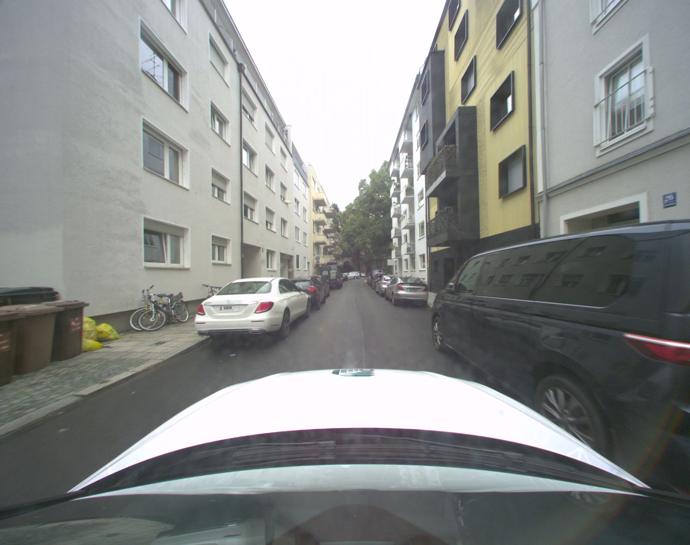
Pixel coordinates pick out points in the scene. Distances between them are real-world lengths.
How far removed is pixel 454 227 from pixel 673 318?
11.1m

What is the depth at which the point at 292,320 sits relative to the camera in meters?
7.01

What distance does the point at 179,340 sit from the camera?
19.6ft

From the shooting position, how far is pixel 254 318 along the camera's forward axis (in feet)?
17.5

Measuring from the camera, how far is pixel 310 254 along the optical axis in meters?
31.9

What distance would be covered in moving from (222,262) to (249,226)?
125 inches

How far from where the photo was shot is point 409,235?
1062 inches

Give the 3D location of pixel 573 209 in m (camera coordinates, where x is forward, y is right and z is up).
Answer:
(6.79, 5.89, 1.60)

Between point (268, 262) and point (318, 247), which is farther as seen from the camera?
point (318, 247)

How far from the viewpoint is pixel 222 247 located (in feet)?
40.2

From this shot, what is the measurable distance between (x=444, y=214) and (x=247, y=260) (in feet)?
38.5

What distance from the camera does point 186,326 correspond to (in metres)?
7.61

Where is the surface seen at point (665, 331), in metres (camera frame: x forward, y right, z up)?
(1.48, 1.81, -0.34)

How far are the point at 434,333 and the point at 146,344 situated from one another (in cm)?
622

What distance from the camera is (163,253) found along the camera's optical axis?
31.3ft

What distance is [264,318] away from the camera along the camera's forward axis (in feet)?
17.6

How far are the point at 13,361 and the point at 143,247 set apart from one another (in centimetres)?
424

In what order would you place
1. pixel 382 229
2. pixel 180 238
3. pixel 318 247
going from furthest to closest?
1. pixel 382 229
2. pixel 318 247
3. pixel 180 238

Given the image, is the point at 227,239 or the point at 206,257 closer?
the point at 206,257

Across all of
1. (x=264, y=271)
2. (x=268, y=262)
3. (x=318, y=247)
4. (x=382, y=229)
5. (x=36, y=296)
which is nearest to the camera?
(x=36, y=296)

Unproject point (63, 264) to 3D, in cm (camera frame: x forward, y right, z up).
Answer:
(543, -602, 13)

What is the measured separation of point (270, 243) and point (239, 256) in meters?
4.75
